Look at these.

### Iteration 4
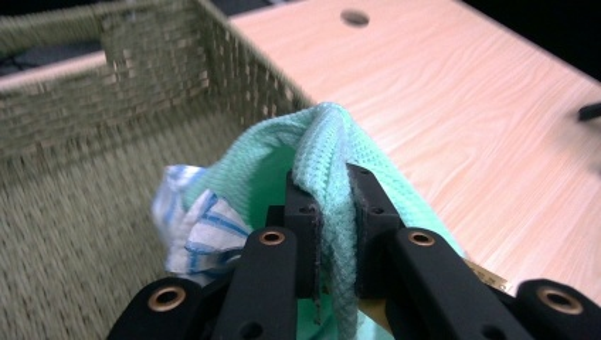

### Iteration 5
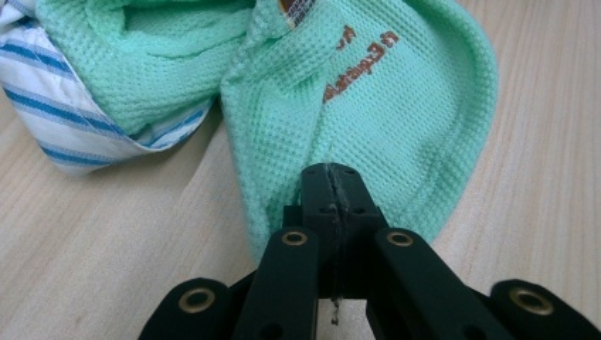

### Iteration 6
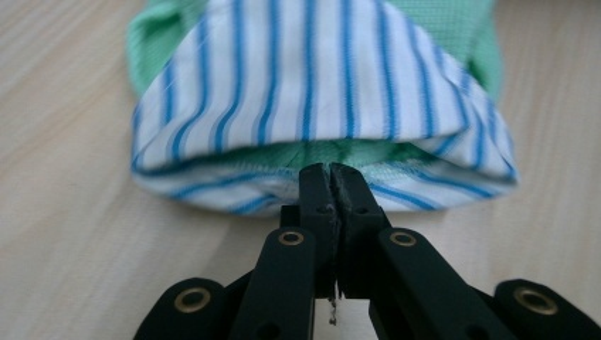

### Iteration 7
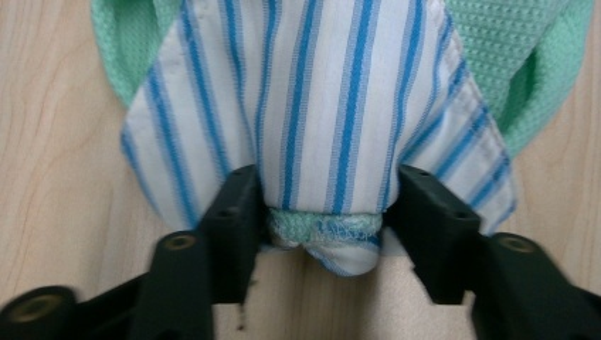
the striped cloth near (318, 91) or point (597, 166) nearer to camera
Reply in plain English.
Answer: Closer: the striped cloth near (318, 91)
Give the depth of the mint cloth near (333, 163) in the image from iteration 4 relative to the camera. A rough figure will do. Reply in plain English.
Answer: Close to 95 mm.
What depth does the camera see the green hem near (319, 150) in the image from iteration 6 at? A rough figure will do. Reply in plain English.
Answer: It's roughly 107 mm from the lens.
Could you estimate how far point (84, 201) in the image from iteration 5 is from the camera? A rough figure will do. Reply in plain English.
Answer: Around 104 mm.
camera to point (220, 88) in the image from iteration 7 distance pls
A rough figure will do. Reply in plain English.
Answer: It's roughly 89 mm from the lens.
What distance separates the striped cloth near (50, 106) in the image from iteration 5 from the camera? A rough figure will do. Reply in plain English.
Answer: Around 89 mm.
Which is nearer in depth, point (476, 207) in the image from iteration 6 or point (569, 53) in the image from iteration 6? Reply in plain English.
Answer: Point (476, 207) in the image from iteration 6 is nearer the lens.
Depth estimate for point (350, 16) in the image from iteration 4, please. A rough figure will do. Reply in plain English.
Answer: About 513 mm from the camera.
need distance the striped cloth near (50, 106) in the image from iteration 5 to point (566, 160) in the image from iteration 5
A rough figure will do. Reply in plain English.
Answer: Best guess: 201 mm.
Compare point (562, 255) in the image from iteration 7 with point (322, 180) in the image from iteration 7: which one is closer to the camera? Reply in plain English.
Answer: I'd say point (322, 180) in the image from iteration 7.
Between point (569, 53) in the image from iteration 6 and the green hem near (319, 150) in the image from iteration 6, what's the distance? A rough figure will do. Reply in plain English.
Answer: ~175 mm
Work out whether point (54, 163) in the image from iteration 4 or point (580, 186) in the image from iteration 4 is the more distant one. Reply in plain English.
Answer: The more distant is point (580, 186) in the image from iteration 4.
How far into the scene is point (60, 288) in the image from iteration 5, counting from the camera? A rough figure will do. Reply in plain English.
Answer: 95 mm.
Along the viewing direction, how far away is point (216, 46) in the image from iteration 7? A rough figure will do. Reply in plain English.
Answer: Its depth is about 87 mm.
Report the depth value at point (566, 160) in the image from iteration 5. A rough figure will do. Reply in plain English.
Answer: Looks like 139 mm.
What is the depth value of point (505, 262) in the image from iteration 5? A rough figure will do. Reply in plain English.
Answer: It's roughly 119 mm from the lens.
